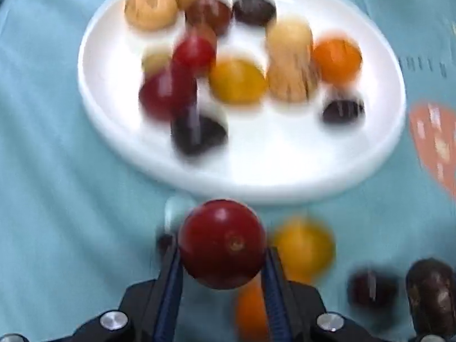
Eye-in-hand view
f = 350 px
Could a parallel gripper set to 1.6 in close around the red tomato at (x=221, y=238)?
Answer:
yes
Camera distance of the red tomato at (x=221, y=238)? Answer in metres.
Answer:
0.105 m
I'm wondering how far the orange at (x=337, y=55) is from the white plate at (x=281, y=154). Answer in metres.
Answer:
0.092 m
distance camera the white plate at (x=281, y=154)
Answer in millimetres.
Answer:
232 mm
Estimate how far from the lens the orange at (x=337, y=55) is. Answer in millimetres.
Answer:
245 mm
